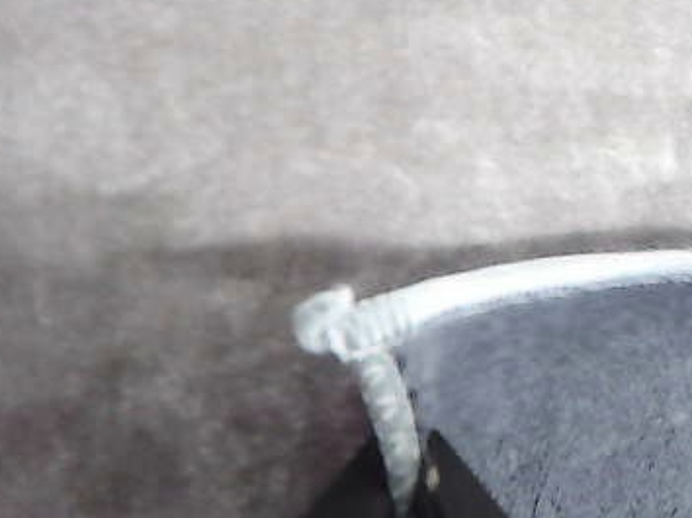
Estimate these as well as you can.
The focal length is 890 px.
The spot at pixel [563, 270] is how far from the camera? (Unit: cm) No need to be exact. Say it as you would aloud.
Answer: Sixteen centimetres
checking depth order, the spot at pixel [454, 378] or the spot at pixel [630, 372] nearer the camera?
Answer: The spot at pixel [454, 378]
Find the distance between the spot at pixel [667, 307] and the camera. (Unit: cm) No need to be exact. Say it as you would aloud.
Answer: Eighteen centimetres
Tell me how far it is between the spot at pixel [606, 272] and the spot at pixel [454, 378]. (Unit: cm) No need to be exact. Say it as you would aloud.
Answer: Four centimetres
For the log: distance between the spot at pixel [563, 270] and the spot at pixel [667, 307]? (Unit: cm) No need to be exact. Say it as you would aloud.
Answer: Three centimetres
